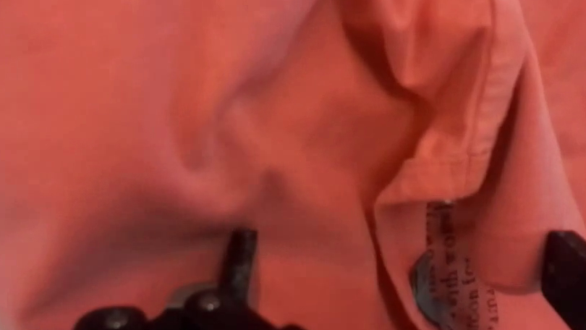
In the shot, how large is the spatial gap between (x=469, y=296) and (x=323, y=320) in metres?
0.06

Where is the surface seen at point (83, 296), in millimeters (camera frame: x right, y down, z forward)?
(-55, 35, 139)

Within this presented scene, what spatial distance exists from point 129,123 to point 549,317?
0.569 feet

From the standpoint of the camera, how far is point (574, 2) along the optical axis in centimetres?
19.5

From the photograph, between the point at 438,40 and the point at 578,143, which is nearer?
the point at 438,40

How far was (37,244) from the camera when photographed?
12.9cm

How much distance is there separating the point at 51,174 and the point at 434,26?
10.7cm

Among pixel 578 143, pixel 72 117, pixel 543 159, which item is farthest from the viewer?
pixel 578 143

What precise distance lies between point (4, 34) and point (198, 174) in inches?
2.24

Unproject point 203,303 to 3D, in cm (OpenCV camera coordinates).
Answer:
(-1.9, 3.0, 11.3)

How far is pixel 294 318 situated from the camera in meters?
0.16

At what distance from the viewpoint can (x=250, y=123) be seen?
15.2cm

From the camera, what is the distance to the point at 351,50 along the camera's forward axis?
163 mm

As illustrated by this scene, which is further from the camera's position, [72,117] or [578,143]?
[578,143]

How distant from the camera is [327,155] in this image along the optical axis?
6.46 inches

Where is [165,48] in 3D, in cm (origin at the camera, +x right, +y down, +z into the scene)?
(-3.3, -3.0, 13.6)

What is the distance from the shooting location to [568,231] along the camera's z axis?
150mm

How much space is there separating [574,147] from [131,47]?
16.1cm

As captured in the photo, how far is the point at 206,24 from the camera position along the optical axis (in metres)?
0.14

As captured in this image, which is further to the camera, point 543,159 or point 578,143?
point 578,143

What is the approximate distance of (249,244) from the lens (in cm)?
14.3

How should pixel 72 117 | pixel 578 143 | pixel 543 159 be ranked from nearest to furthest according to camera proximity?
pixel 72 117 < pixel 543 159 < pixel 578 143

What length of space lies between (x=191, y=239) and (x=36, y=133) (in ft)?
0.16
